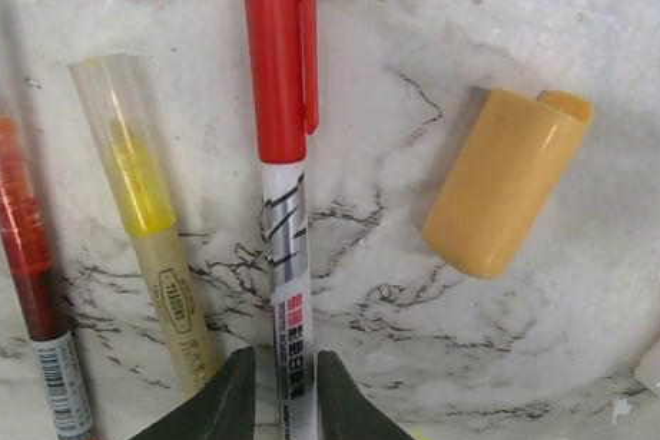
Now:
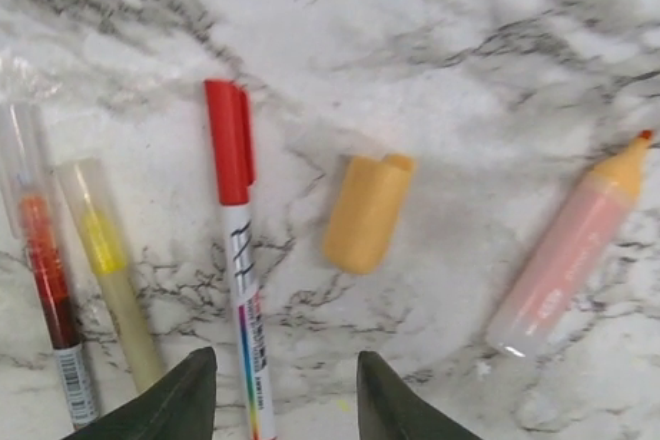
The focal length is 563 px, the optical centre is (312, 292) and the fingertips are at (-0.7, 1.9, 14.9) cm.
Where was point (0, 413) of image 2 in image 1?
out of view
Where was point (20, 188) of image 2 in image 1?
out of view
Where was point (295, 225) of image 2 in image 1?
[388, 190]
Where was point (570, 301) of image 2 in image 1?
out of view
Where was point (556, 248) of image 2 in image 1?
out of view
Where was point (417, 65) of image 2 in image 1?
out of view
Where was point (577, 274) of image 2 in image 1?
out of view
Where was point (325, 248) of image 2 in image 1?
[428, 227]
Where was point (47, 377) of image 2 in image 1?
[25, 369]
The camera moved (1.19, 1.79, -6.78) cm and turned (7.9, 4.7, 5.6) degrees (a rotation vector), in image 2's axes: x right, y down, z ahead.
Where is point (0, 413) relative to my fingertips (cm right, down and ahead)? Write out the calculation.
Same point in image 1: out of view, so can't triangulate
Estimated depth ~ 21.0 cm
Right of the camera ~ -11.8 cm
Down from the camera ~ 4.6 cm
Offset = (right, down, depth) - fingertips = (-11.8, 4.6, 21.0) - (-0.7, 1.9, 14.9) = (-11.1, 2.7, 6.1) cm
Between the fingers? no
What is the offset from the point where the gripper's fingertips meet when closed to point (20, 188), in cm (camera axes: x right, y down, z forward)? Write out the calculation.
Same point in image 1: out of view, so can't triangulate
Estimated depth ~ 18.5 cm
Right of the camera = (x - centre x) * depth / focal length = (20 - 312) * 18.5 / 563 = -9.6 cm
Down from the camera = (y - centre y) * depth / focal length = (188 - 292) * 18.5 / 563 = -3.4 cm
Offset = (right, down, depth) - fingertips = (-9.6, -3.4, 18.5) - (-0.7, 1.9, 14.9) = (-8.9, -5.3, 3.6) cm
Between the fingers? no
